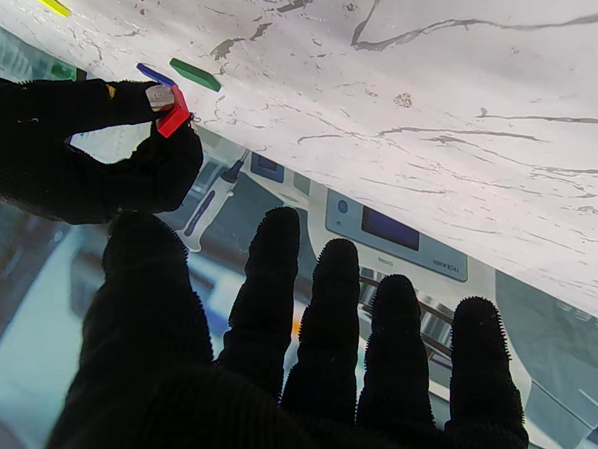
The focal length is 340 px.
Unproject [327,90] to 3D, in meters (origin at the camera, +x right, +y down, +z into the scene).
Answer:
(0.017, -0.080, 0.206)

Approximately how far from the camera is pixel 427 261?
0.682 m

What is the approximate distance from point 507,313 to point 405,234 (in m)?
0.247

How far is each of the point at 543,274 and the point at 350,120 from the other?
12.12 inches

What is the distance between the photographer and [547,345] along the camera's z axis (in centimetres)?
59.8

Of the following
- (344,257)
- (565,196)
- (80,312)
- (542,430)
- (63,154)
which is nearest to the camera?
(344,257)

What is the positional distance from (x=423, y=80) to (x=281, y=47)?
0.266ft

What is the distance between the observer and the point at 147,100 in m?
0.200

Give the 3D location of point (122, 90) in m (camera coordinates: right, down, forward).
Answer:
(-0.095, -0.072, 0.192)

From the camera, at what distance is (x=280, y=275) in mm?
114

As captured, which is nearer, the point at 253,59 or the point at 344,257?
the point at 344,257

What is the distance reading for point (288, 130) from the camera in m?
0.348

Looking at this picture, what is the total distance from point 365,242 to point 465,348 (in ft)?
2.018

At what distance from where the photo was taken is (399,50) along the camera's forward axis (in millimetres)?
133

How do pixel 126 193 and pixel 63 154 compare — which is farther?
pixel 126 193

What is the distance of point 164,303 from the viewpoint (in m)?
0.069

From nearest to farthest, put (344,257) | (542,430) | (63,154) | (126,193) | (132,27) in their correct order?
(344,257) → (63,154) → (126,193) → (132,27) → (542,430)

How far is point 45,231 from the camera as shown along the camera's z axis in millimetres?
879

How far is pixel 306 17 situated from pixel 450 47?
63 mm

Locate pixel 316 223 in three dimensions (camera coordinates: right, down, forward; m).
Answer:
(0.040, -0.002, 0.748)

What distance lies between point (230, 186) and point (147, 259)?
2.457ft

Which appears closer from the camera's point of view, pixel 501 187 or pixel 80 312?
pixel 501 187

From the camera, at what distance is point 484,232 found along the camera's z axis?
327 millimetres
